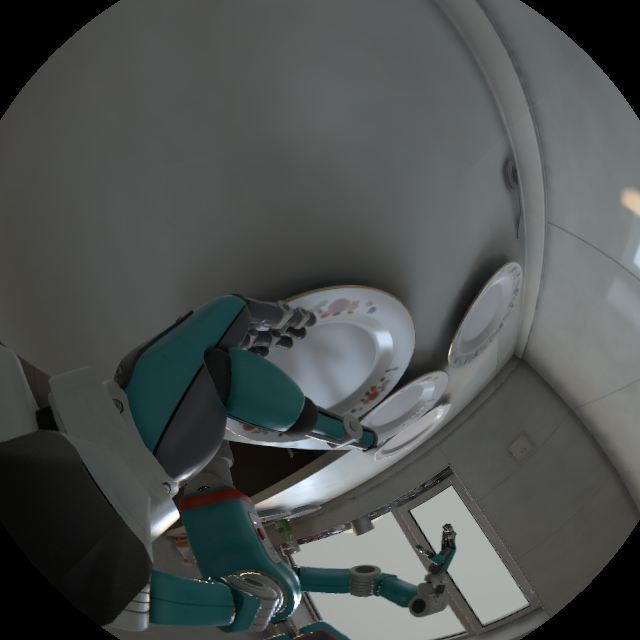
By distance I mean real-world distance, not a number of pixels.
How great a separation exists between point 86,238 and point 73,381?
6.12 inches

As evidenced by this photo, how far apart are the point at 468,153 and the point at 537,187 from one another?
0.16 meters

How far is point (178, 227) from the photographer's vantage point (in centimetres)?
12.5

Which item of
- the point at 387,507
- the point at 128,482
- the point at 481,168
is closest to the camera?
the point at 128,482

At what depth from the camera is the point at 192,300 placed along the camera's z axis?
6.22 inches

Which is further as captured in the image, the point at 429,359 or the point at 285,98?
the point at 429,359

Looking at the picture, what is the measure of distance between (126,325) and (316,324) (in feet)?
0.57

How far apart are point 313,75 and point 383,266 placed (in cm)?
17.8

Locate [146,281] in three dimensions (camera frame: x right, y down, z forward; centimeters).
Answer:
(-12.9, -2.9, 13.4)

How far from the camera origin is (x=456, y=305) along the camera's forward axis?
300 mm

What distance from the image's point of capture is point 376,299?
197mm

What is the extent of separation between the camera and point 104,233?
0.10 meters

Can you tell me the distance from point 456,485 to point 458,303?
104.0 cm

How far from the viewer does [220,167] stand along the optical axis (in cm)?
11.4

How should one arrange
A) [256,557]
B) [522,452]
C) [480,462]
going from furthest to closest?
[480,462] → [522,452] → [256,557]

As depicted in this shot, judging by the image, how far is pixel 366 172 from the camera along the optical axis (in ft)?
0.49

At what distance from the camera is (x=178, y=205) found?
0.12 metres

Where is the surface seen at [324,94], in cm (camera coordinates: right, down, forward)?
(0.3, -15.7, 10.2)

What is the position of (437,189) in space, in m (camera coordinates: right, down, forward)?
(0.116, -0.129, 0.178)

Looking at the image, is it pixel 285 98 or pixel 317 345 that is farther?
pixel 317 345

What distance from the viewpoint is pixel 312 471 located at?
526 mm

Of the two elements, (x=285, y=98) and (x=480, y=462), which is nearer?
(x=285, y=98)

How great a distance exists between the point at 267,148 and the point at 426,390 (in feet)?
1.52
